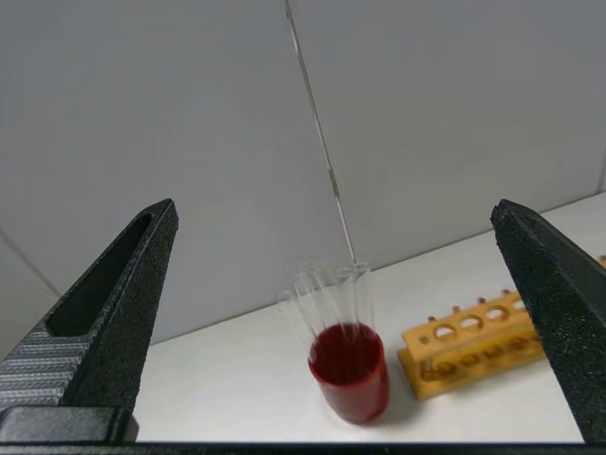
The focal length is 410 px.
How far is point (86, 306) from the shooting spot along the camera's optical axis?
83 millimetres

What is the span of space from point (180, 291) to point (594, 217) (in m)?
0.613

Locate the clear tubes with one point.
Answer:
(331,297)

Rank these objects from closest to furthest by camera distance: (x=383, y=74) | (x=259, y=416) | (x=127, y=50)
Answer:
(x=127, y=50), (x=383, y=74), (x=259, y=416)

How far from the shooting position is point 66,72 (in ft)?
1.314

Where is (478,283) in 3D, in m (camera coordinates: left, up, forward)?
(-0.242, -0.077, 0.559)

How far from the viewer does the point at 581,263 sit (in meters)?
0.091

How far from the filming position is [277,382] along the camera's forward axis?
0.532 meters

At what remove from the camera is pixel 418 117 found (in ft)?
1.612

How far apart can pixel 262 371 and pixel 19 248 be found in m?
0.350

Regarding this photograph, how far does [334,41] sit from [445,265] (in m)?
0.353

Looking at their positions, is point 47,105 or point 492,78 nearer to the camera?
point 47,105

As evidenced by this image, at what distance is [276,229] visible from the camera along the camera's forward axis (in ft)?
1.822

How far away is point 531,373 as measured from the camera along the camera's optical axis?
449 millimetres

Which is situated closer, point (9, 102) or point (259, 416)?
point (9, 102)

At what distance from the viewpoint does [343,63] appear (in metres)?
0.438

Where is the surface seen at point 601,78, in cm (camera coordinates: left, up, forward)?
(-37.5, 18.7, 50.7)

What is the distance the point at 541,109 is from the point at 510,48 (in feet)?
0.335
